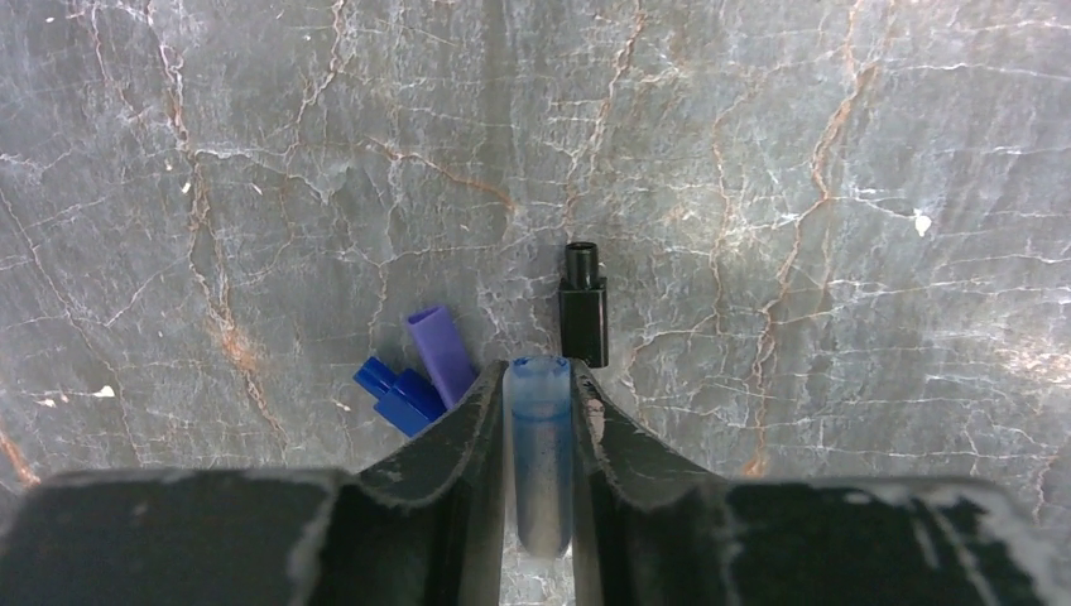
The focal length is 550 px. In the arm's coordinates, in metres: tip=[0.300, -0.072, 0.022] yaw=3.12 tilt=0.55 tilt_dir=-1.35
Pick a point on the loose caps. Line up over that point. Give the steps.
Loose caps: at (442, 356)
Where the gripper would land: (543, 352)
Error right in the picture ~ -0.028 m
Error up in the picture ~ 0.001 m
Picture right, in the arm's axes = (cos(yaw), sin(yaw)) = (cos(3.12), sin(3.12)) = (-1.000, 0.022)
Picture up, in the arm's axes = (-sin(yaw), cos(yaw)) = (-0.022, -1.000)
Move = error right * picture right + error up * picture up = -0.028 * (-1.000, 0.022) + 0.001 * (-0.022, -1.000) = (0.028, -0.002) m
New position = tip + move = (0.300, -0.072) + (0.028, -0.002) = (0.328, -0.074) m
Length of the move = sqrt(0.028**2 + (-0.002)**2) = 0.028 m
Lined up before moving (within 0.02 m)? 0.028 >= 0.02, so no
